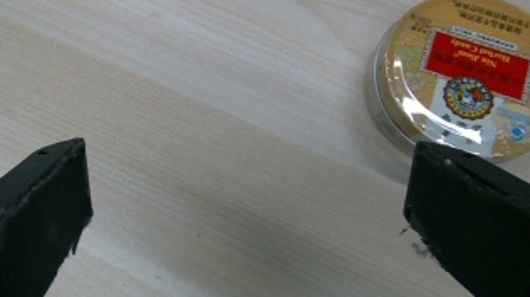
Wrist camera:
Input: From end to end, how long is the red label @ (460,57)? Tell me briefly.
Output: The estimated length of the red label @ (460,57) is 4 cm.
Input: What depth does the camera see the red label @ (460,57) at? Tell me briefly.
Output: The camera sees the red label @ (460,57) at a depth of 14 cm.
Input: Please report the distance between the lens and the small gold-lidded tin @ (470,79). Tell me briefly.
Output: The small gold-lidded tin @ (470,79) sits 14 cm from the camera.
